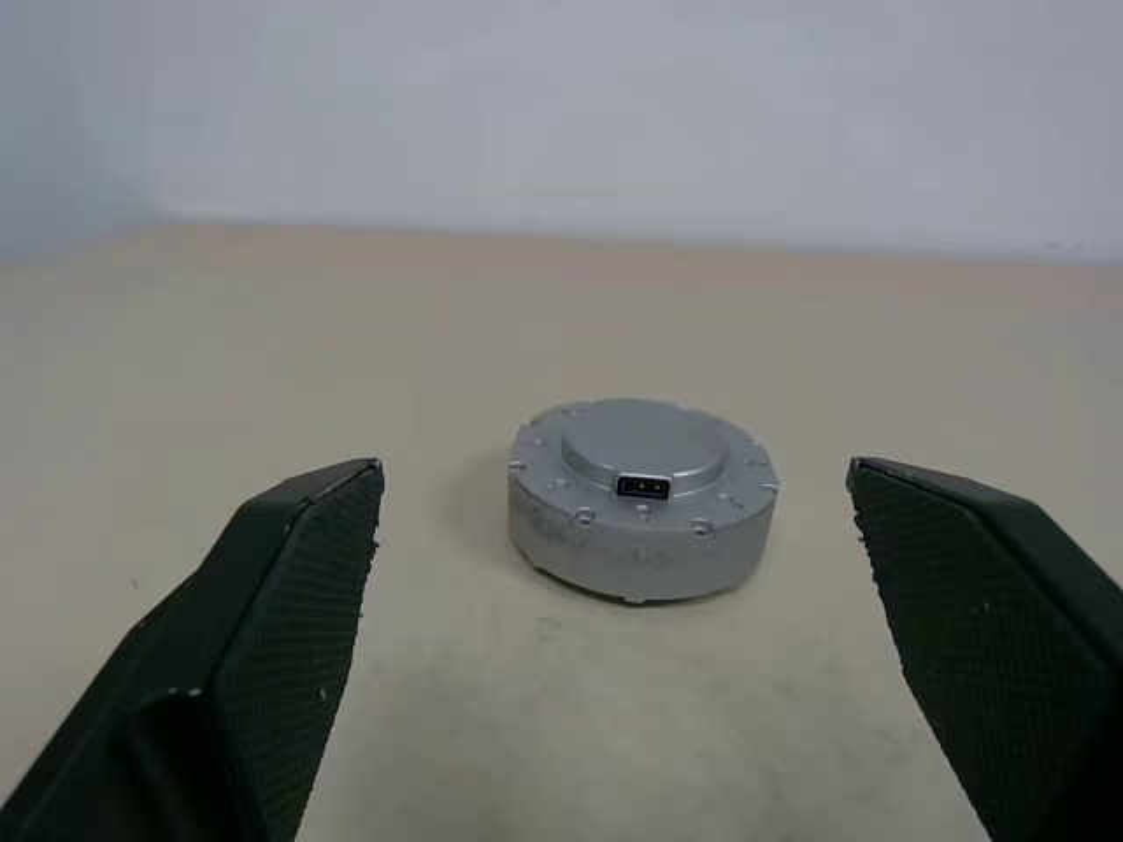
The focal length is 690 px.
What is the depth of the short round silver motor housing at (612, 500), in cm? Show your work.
Real span ≈ 8.1 cm
Edge pixels: (509, 500), (774, 500)
Span in the image = 774 - 509 = 265 px
Depth = focal length × real span / span in the image = 690 × 8.1 / 265 = 21.1 cm
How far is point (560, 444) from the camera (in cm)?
23.0
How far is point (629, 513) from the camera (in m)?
0.20
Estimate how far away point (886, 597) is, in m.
0.09
